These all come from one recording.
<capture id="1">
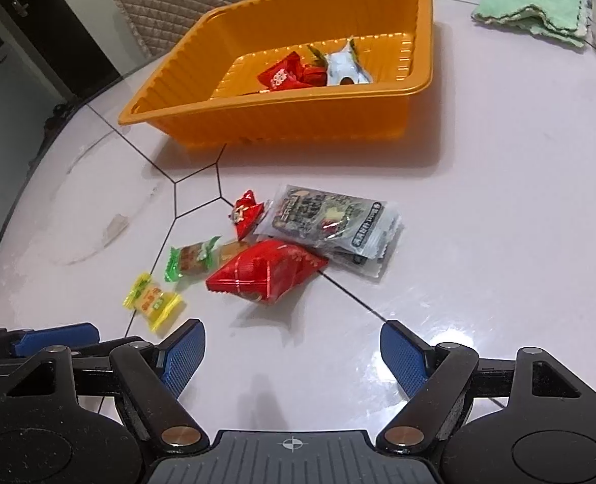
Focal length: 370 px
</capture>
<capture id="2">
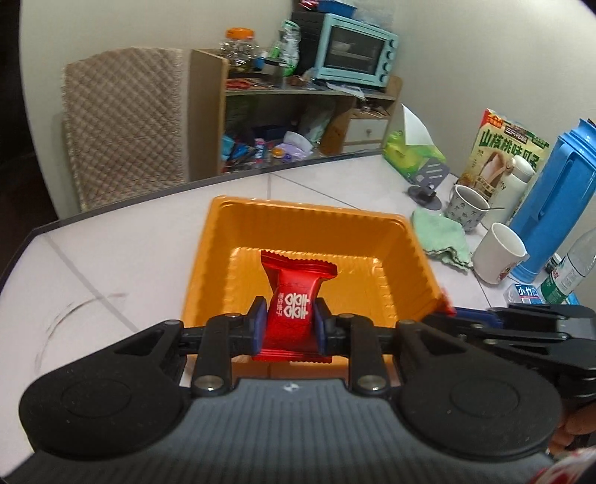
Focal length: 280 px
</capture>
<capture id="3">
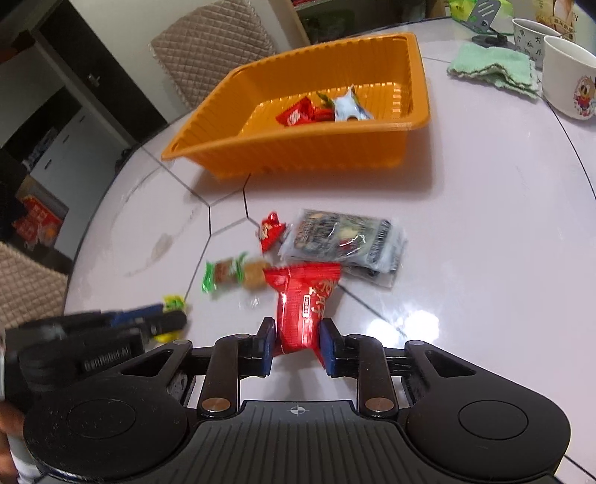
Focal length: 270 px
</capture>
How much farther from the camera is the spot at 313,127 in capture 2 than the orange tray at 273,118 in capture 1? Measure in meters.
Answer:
0.952 metres
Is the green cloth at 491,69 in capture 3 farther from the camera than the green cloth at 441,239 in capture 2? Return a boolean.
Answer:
false
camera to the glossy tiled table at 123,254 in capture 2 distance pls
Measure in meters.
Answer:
about 0.335 metres
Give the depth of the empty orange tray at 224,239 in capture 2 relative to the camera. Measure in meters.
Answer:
about 0.341 metres
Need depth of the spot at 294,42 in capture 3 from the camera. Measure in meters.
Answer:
about 1.035 metres
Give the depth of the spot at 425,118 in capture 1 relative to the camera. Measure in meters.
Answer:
about 0.280 metres
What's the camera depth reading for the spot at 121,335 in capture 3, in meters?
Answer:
about 0.147 metres
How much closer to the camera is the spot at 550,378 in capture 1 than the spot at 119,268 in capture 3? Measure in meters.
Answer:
0.254 metres
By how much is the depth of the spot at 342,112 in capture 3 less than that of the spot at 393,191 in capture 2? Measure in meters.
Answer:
0.319 metres
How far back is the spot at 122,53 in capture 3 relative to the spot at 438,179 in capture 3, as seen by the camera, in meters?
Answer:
about 0.627 metres
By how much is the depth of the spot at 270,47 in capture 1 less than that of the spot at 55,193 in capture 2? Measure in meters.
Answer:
0.534 metres
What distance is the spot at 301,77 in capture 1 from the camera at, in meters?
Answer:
about 0.313 metres
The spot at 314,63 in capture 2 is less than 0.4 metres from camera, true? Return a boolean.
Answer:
false
